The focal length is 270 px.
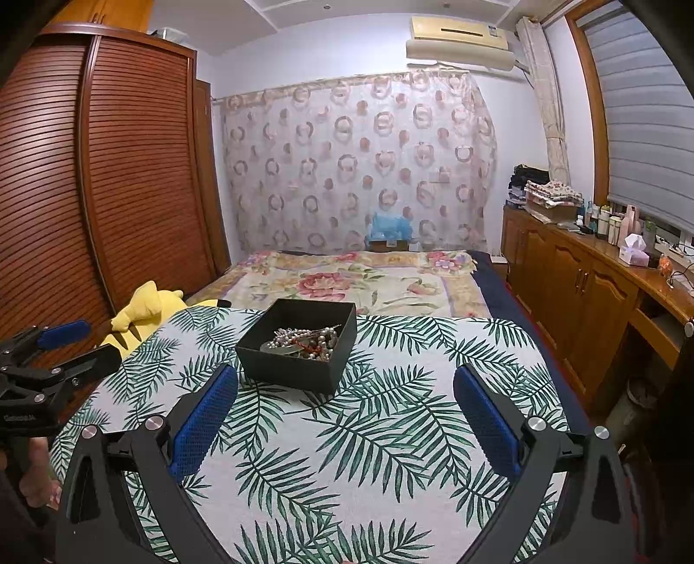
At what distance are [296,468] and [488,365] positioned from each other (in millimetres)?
269

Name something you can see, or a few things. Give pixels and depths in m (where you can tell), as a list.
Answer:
- wooden wardrobe (109,174)
- palm-leaf tablecloth (382,434): 0.250 m
- yellow plush toy (148,308): 0.655 m
- black open box (299,347): 0.347 m

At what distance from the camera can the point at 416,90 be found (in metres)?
1.602

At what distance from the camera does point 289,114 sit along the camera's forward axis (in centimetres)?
183.3

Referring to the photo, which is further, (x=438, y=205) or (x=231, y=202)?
(x=231, y=202)

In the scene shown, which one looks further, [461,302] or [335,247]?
[335,247]

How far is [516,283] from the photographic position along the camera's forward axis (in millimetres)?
1753

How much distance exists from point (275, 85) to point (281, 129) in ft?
1.521

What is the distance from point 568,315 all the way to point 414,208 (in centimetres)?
142.7

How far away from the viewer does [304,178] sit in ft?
6.775

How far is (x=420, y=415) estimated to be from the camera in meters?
0.265

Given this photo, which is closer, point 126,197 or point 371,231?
point 126,197

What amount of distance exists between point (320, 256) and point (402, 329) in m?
1.239

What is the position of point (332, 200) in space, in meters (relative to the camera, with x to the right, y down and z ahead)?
(-0.102, -0.765, 2.121)

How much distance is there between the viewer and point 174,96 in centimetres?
88.3

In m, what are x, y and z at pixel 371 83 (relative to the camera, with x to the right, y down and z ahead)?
(0.205, -1.665, 1.637)

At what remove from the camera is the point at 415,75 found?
1.538m

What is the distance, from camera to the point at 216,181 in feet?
6.941
